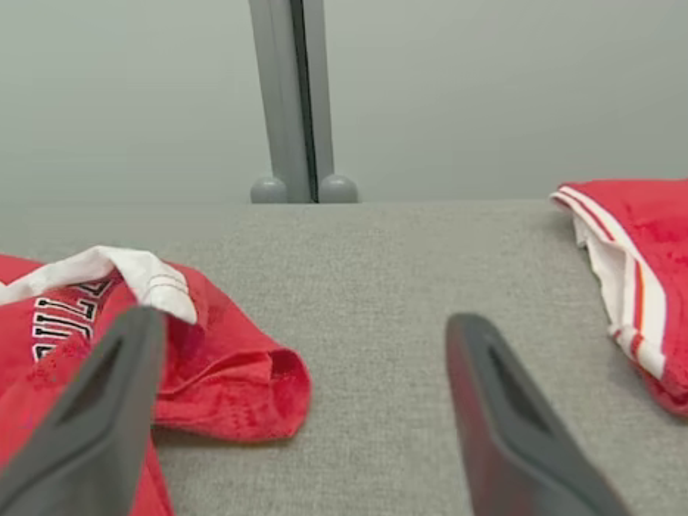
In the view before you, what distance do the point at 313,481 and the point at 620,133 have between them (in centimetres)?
54.0

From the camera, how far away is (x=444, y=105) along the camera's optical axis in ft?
2.228

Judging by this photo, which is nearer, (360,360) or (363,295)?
(360,360)

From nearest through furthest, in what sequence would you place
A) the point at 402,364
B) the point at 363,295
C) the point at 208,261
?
the point at 402,364
the point at 363,295
the point at 208,261

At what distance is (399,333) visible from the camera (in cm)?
31.0

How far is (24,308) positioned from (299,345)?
4.39 inches

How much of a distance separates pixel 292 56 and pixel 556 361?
0.466 meters

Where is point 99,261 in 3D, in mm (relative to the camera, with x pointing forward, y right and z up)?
(277, -96, -1)

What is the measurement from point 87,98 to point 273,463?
559mm

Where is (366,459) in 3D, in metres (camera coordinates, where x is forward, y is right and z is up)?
(0.249, 0.007, -0.070)

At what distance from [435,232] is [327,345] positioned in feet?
0.394

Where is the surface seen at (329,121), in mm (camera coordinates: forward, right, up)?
(699, -16, 132)

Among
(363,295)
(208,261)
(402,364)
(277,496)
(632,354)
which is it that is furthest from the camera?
(208,261)

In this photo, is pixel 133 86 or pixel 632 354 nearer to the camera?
pixel 632 354

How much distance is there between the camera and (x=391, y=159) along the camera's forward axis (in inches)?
28.12

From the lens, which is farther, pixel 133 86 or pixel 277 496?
pixel 133 86

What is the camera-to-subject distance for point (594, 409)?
26.5 centimetres

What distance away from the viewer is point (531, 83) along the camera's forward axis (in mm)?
660

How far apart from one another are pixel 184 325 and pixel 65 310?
0.197 ft

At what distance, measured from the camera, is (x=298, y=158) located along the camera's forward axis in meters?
0.722

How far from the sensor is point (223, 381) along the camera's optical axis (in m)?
0.258

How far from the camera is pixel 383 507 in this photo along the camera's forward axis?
0.231m

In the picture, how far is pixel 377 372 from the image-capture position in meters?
0.287
